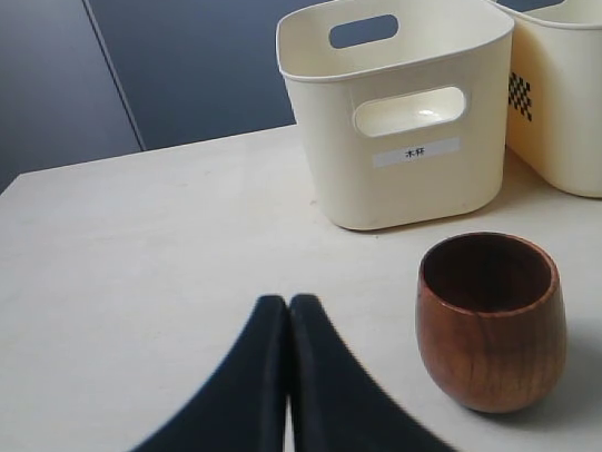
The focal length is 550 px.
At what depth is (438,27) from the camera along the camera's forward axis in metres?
0.583

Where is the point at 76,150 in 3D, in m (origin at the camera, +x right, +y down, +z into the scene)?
(-0.450, -0.150, 1.079)

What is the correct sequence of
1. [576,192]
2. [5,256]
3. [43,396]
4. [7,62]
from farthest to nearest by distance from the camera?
[7,62] > [5,256] > [576,192] > [43,396]

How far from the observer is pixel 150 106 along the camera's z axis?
1052 mm

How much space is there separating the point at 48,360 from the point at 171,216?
0.200 m

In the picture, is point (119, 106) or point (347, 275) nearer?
point (347, 275)

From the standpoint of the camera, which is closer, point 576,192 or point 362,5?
point 576,192

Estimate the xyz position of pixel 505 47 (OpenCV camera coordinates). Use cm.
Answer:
(15.5, -13.6, 41.7)

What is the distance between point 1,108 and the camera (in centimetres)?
102.7

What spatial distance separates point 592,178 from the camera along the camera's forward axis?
1.523 feet

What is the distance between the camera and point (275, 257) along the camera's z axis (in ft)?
1.608

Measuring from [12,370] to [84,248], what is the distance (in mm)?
159

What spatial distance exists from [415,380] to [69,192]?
0.504 m

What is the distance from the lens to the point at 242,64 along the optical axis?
1013 mm

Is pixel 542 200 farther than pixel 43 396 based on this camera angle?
Yes

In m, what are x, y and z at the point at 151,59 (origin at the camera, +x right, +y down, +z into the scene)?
(-0.279, -0.311, 1.001)

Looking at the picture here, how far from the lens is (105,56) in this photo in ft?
3.264

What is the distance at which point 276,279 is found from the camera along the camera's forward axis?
463mm

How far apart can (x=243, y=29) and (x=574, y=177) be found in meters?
0.687

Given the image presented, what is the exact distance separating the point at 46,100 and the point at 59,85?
43 millimetres

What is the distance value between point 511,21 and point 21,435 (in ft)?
1.523

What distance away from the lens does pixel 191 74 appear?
1.021m

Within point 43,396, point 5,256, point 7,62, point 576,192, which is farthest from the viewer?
point 7,62
